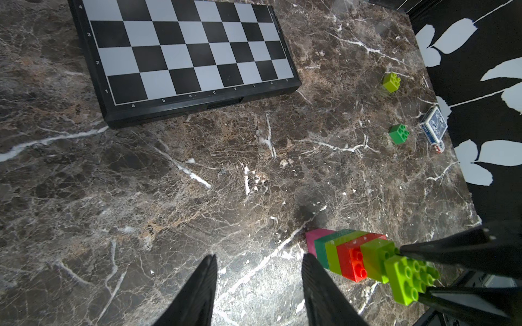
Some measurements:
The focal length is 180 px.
The left/right displacement of the green brick @ (330, 246) relative to the tool tip is 9.2 centimetres to the right.
The green brick @ (330, 246) lies ahead of the gripper tips, along the gripper axis, by 9.4 centimetres.
